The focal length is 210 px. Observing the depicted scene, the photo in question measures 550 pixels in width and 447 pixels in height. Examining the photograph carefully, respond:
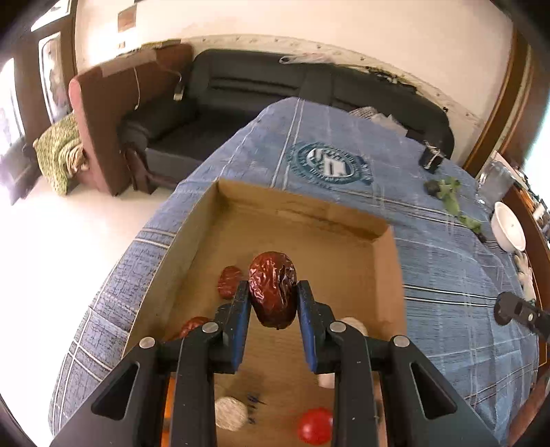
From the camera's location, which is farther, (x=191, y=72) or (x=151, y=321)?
(x=191, y=72)

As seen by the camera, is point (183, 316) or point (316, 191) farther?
point (316, 191)

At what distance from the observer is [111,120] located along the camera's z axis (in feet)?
2.751

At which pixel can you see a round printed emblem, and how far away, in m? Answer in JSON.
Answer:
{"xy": [330, 164], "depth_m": 0.337}

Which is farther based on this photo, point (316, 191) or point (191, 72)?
point (191, 72)

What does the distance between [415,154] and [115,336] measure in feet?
2.240

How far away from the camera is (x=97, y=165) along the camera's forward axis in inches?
37.00

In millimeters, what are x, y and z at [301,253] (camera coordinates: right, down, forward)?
(29, 22, 216)

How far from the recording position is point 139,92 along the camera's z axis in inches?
35.16

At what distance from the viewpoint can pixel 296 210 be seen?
0.230 metres

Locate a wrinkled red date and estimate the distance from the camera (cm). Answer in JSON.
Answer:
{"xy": [273, 289], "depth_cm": 10.4}

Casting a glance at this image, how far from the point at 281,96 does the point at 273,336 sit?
1293 mm

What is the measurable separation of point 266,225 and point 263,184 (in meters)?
0.066

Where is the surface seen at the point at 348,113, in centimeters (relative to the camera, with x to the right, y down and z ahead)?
(21.8, -34.6, 52.5)

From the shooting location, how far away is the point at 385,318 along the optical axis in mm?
170

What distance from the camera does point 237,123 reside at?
1.155 m

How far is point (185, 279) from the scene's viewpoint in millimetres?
180

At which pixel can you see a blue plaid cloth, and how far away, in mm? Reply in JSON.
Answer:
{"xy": [447, 275], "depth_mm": 224}

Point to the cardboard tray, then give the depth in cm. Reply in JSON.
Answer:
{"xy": [375, 229], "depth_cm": 22.4}

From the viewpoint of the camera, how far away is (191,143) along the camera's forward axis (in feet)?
3.218

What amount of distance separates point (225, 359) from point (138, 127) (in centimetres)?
126.8

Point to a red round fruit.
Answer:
(315, 425)

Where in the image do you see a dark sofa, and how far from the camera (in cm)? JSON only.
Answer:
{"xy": [275, 83], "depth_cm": 104.7}
